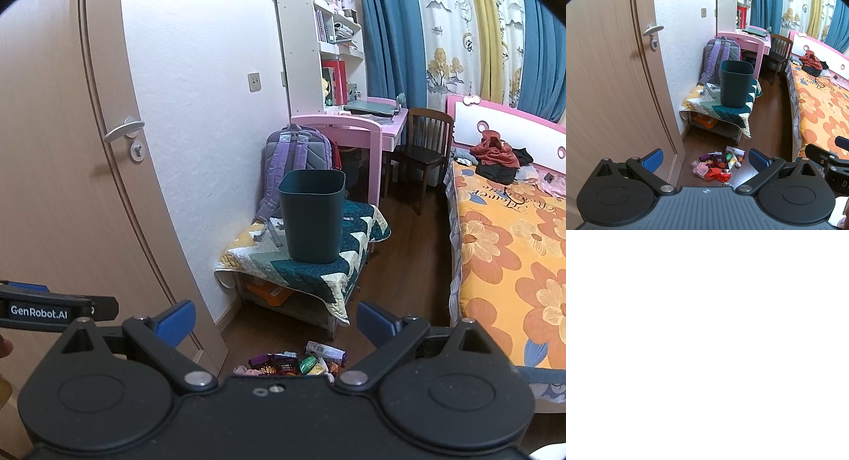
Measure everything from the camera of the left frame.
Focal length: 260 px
Do you think the dark chair at (421, 149) or the quilt at (318, 268) is closer to the camera?
=> the quilt
the backpack at (293, 155) or the trash at (294, 362) nearer to camera
=> the trash
how much further is the pink desk at (353, 123) than the bin at (312, 215) from the cam
=> approx. 31.1 cm
Which is closer: the spot at (152, 222), the spot at (458, 74)?
=> the spot at (152, 222)
How far is the spot at (202, 96) from where the picture was taken?
=> approx. 79.8 cm
Please give distance of the quilt at (318, 268) from the pink desk at (353, 123).
=> approx. 72.7 cm
